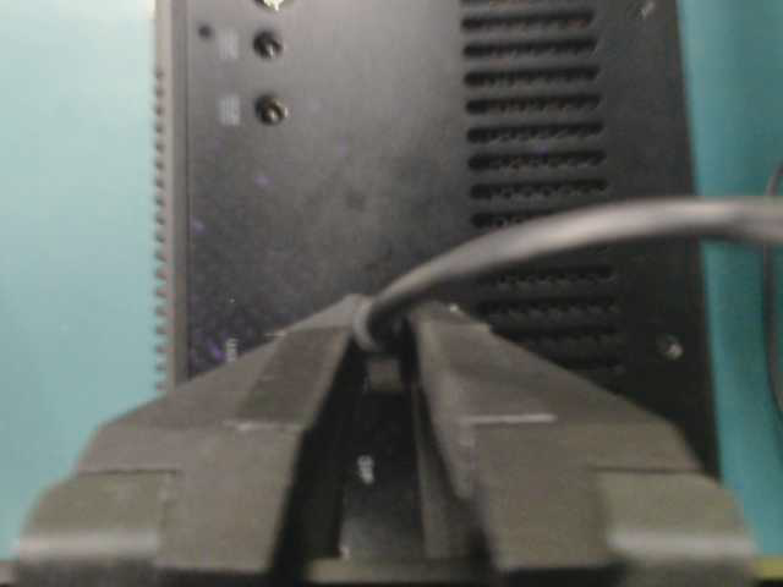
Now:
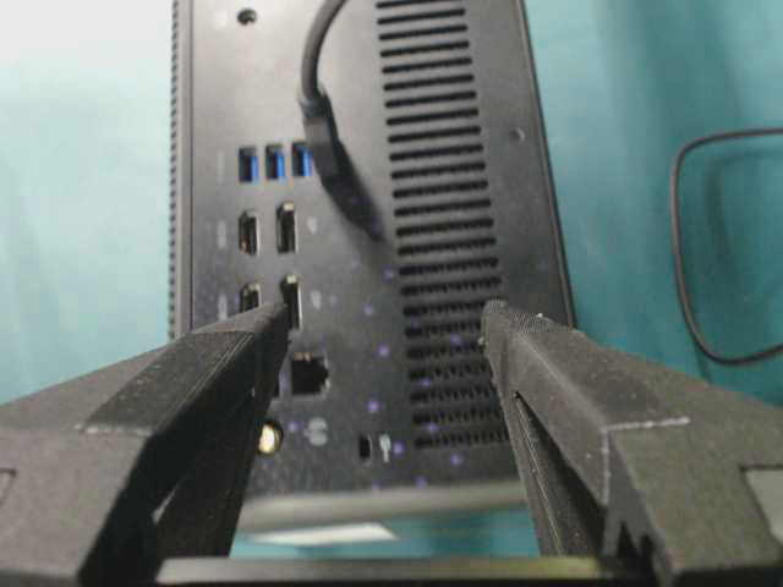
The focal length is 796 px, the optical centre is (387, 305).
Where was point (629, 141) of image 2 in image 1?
[730, 137]
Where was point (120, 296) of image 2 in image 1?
[91, 301]
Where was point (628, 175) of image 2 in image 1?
[723, 183]
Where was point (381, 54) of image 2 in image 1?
[474, 192]
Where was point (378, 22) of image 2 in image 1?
[472, 136]
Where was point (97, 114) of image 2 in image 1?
[51, 50]
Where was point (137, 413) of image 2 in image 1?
on the gripper
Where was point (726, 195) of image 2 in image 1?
out of view
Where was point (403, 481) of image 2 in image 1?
out of view
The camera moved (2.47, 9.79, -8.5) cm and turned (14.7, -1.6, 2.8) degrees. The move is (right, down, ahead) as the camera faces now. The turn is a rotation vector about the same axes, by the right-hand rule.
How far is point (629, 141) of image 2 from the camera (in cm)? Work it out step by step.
Match in image 1: (730, 137)
Lens distortion: small
Without the rotation = (730, 137) rotated by (-14.7, 1.6, -2.8) degrees = (745, 326)
Shift in y = 326 - 141 = 185 px
Pixels from centre = 326 - 305 = 21 px
Depth = (focal length * move down - pixels from centre * move ahead) / shift = (796 * 9.79 - 21 * (-8.5)) / 185 = (7792.84 - (-178.5)) / 185 = 7971.34 / 185 = 43.1 cm
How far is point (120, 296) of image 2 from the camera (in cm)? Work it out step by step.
Match in image 1: (91, 301)
Lens distortion: small
Without the rotation = (91, 301) rotated by (-14.7, 1.6, -2.8) degrees = (112, 523)
Shift in y = 523 - 296 = 227 px
Pixels from centre = 523 - 305 = 218 px
Depth = (focal length * move down - pixels from centre * move ahead) / shift = (796 * 9.79 - 218 * (-8.5)) / 227 = (7792.84 - (-1853)) / 227 = 9645.84 / 227 = 42.5 cm
